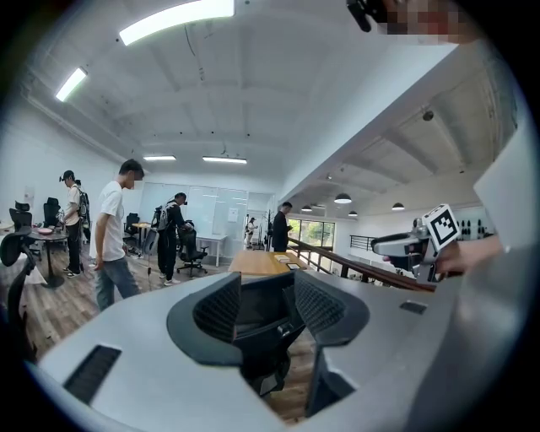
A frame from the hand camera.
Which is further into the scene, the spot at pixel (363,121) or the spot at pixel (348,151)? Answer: The spot at pixel (348,151).
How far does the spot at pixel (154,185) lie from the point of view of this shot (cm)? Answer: Approximately 386 centimeters.
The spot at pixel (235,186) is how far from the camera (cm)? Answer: Approximately 438 centimeters.
